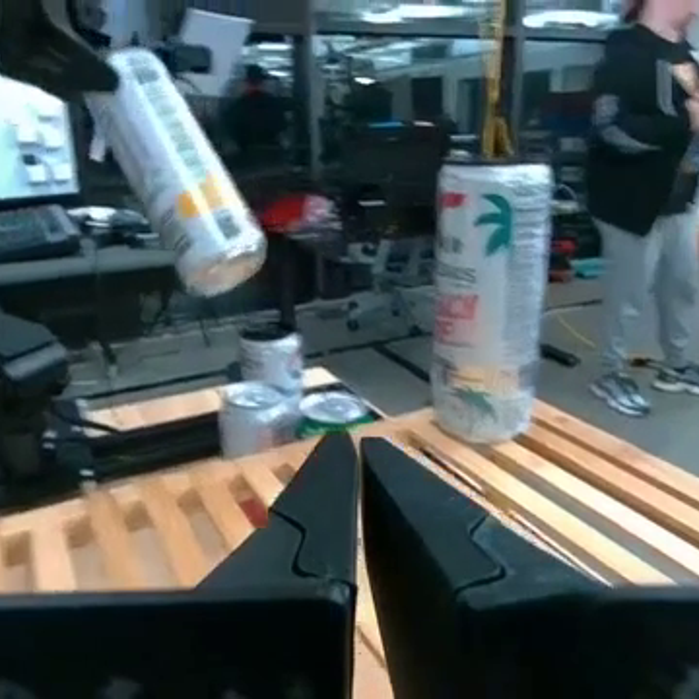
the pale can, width 2.3 in
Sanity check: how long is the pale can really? 6.8 in
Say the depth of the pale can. 15.5 in
